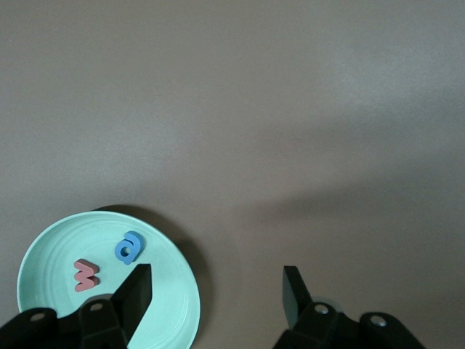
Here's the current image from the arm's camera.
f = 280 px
* **left or right the blue rounded foam letter at (129, 247):** left
* **range to the blue rounded foam letter at (129, 247):** 0.301m
* **the round pale mint-green plate at (43, 254) distance (gripper tips):** 0.247m
